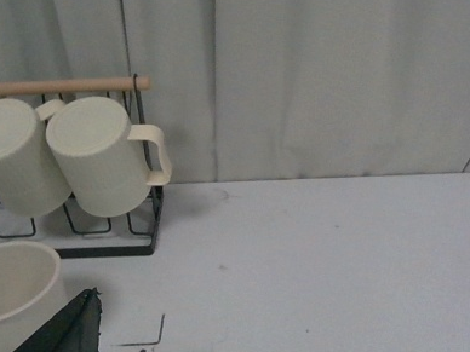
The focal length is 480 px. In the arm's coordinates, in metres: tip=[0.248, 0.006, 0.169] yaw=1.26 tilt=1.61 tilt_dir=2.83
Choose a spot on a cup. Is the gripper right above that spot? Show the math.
Cup: at (93, 140)
Spot straight below the gripper: below the picture
Error right in the picture ≈ -0.138 m
Error up in the picture ≈ 0.311 m
Picture right, in the arm's axes = (cos(yaw), sin(yaw)) = (cos(1.26), sin(1.26)) = (0.306, 0.952)
Picture up, in the arm's axes = (-sin(yaw), cos(yaw)) = (-0.952, 0.306)
Move = error right × picture right + error up × picture up = -0.138 × (0.306, 0.952) + 0.311 × (-0.952, 0.306) = (-0.338, -0.036) m
Target = tip + move = (0.248, 0.006) + (-0.338, -0.036) = (-0.090, -0.030) m
Distance to move = √((-0.338)² + (-0.036)²) = 0.340 m
Lined up (within 0.02 m)? 0.340 ≥ 0.02, so no
